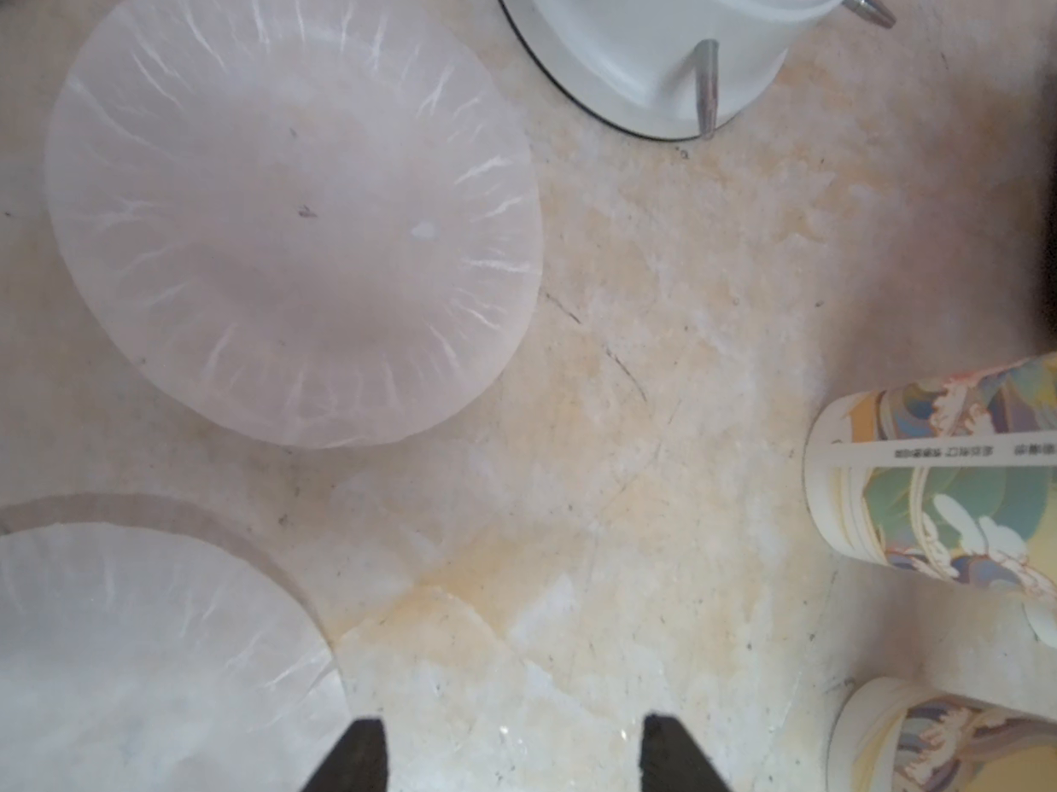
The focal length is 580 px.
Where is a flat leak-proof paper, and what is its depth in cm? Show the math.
Position in the image: (295, 202)
Endpoints: (48, 212), (541, 193)
Size in the image = √((541 − 48)² + (212 − 193)²) = 493 px
Real size ≈ 12.1 cm
Depth = focal length × real size / size in the image = 580 × 12.1 / 493 = 14.2 cm
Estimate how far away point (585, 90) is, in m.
0.18
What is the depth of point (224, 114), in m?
0.14
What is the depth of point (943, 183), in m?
0.26
